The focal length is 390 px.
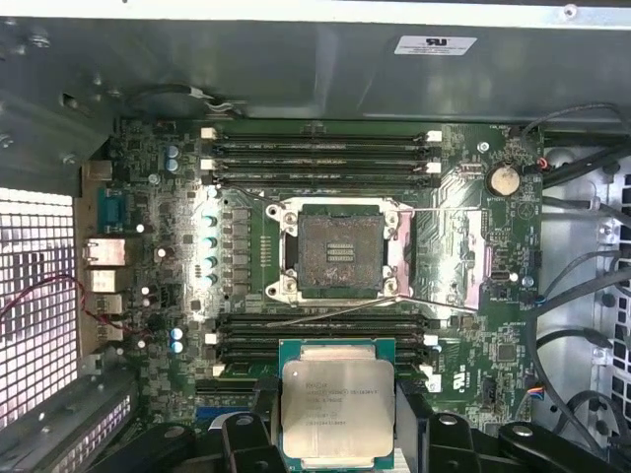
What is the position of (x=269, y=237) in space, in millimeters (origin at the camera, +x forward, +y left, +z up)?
(273, 32, 2)

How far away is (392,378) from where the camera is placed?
5.67 inches

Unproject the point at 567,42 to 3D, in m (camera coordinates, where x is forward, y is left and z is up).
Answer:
(0.155, -0.101, 0.080)

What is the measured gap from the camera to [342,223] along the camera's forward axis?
271 mm

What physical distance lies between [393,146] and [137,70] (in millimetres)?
164

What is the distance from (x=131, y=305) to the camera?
272 mm

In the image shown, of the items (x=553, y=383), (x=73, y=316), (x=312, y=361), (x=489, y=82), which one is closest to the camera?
(x=312, y=361)

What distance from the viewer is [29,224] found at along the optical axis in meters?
0.20

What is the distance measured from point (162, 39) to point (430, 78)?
4.98 inches

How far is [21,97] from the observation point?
0.15m

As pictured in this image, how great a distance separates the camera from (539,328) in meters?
0.29

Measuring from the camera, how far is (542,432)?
101 millimetres

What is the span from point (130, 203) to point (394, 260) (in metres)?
0.19

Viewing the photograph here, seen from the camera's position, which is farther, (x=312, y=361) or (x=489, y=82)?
(x=489, y=82)

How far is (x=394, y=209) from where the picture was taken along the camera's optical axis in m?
0.27

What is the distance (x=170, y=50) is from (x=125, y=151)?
0.410 ft

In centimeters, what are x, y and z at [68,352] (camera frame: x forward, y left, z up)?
(22.8, 14.6, -6.6)

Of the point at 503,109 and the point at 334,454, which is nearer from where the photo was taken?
the point at 334,454

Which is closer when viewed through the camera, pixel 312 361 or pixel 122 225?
pixel 312 361

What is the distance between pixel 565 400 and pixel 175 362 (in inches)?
11.69

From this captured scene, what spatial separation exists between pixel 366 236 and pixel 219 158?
0.11 m

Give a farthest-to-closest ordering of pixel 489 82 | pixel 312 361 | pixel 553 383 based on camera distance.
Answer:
1. pixel 553 383
2. pixel 489 82
3. pixel 312 361

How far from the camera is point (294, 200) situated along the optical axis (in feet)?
0.89
